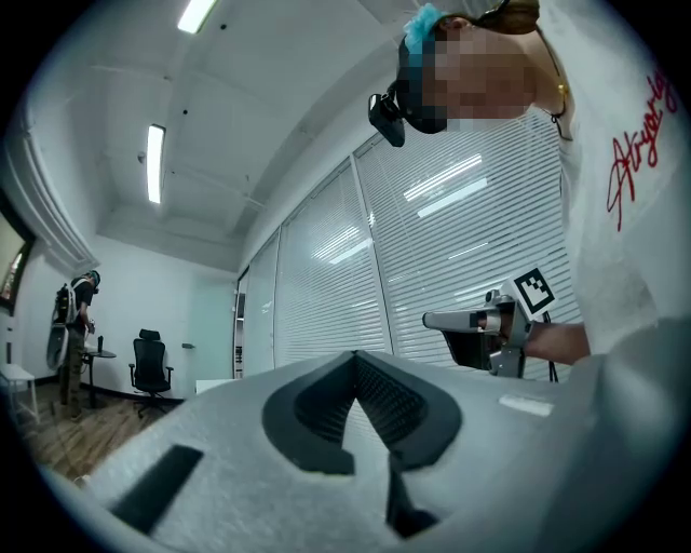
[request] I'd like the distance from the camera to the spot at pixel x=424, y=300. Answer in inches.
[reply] About 23.6 inches.
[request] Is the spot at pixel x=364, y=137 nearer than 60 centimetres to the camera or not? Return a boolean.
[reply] False
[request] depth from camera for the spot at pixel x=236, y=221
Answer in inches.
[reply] About 111.7 inches.
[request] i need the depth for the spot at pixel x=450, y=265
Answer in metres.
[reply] About 0.563 metres.
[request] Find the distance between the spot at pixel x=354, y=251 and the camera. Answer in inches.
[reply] About 35.8 inches.
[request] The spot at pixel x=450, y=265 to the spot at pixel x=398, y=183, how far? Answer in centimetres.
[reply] About 53.4 centimetres.
